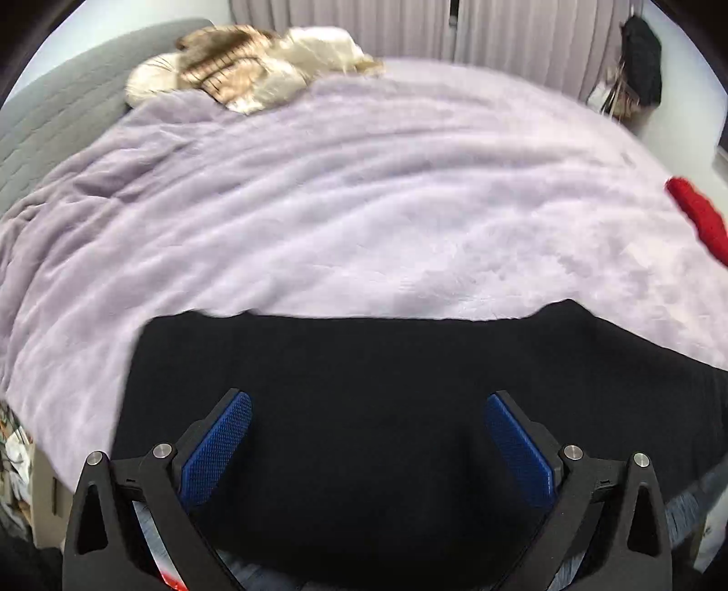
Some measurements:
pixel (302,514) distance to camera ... 10.8 centimetres
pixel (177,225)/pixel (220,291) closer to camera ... Pixel (220,291)
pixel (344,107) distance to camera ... 49.4 centimetres
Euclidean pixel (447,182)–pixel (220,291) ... 27.5 centimetres
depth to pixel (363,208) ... 27.6 centimetres
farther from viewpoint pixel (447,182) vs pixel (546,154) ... Pixel (546,154)
